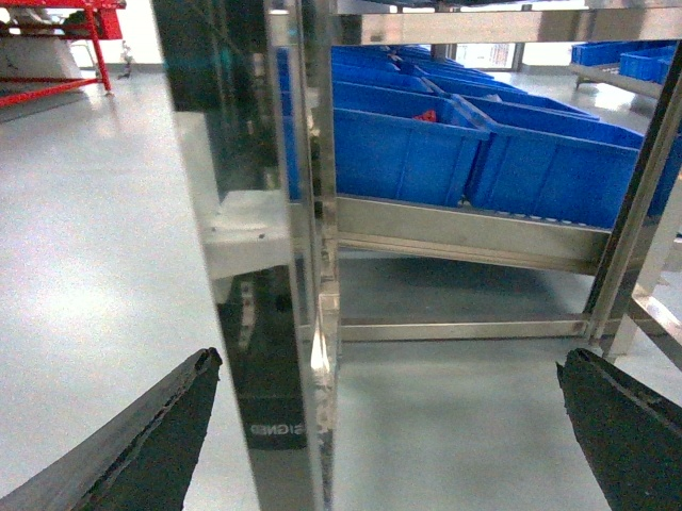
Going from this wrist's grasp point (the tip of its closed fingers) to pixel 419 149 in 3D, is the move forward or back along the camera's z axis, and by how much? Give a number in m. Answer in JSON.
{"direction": "forward", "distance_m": 0.714}

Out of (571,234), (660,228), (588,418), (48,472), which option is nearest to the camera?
(48,472)

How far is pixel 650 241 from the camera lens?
2.416 ft

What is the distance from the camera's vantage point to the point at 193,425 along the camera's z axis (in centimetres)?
9.0

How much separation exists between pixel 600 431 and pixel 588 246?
0.920 metres

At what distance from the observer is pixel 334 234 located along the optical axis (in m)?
0.732

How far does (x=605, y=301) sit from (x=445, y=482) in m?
0.495

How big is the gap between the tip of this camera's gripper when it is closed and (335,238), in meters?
0.644

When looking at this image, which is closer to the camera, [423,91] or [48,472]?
[48,472]

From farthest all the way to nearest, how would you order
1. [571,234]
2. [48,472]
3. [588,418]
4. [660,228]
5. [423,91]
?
[423,91], [571,234], [660,228], [588,418], [48,472]

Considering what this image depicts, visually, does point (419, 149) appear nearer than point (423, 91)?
Yes

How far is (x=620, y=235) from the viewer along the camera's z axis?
809 millimetres

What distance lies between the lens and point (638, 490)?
0.078 metres

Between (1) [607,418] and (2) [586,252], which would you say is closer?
(1) [607,418]

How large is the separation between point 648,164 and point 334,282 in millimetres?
585

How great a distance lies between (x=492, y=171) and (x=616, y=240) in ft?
0.888

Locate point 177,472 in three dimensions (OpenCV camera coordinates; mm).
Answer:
(-34, 41, 85)

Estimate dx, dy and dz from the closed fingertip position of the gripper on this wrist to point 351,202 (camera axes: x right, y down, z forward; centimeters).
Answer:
(-0.3, -14.3, 72.2)

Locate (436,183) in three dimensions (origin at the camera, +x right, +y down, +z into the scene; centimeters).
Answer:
(17.6, -16.3, 85.6)

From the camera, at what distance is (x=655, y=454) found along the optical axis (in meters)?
0.073

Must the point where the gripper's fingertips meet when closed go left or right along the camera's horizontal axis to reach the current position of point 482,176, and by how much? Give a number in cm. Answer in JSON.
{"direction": "right", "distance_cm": 25.9}

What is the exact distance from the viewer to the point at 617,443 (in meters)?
0.082

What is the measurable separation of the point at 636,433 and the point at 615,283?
0.885 m

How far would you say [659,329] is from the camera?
2.364ft

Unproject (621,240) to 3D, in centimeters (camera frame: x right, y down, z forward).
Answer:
(51.6, -4.7, 80.2)

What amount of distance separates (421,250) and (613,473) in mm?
811

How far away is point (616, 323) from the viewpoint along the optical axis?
2.763 feet
